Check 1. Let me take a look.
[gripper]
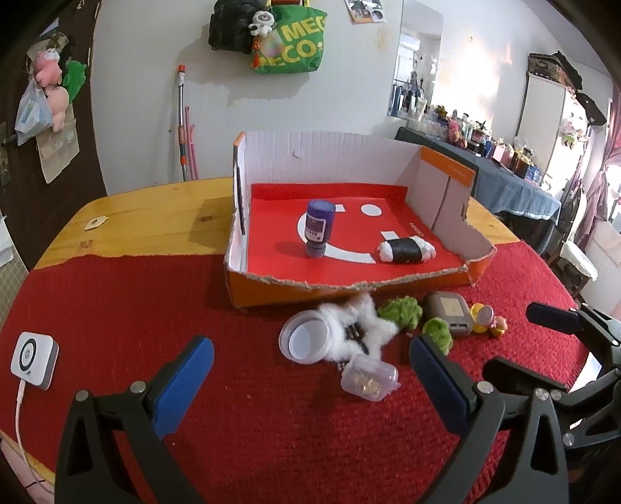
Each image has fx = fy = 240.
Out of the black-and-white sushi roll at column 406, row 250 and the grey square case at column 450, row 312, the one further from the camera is the black-and-white sushi roll.
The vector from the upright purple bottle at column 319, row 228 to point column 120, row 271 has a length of 236 mm.
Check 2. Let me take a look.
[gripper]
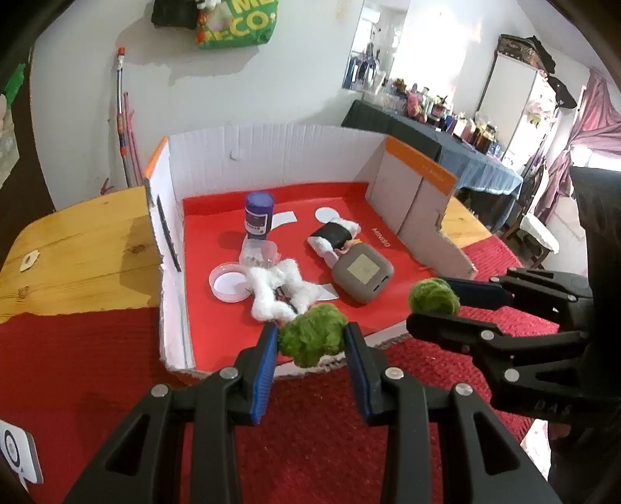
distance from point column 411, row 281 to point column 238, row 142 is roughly 240 mm
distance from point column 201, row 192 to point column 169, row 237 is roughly 88 mm
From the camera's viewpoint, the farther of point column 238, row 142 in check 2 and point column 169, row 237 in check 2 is point column 238, row 142 in check 2.
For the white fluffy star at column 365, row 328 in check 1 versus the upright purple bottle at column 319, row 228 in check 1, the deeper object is the upright purple bottle.
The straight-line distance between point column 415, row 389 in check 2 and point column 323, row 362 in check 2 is 78 mm.
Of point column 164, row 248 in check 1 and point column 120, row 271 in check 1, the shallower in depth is point column 120, row 271 in check 1.
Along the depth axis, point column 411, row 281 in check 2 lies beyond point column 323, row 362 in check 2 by 100 mm.
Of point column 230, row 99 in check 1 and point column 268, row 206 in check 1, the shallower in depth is point column 268, row 206 in check 1.
